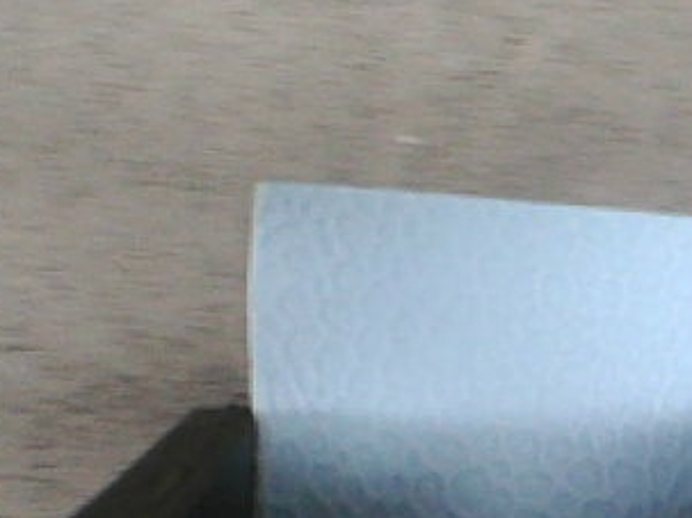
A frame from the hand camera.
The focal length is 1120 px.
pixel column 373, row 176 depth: 0.339 metres
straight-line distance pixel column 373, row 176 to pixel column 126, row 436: 0.101 metres
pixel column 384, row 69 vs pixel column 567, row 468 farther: pixel column 384, row 69
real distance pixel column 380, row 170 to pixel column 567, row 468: 0.230 metres
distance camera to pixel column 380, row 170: 0.339 metres
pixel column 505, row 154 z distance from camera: 0.341 metres
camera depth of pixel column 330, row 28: 0.352 metres
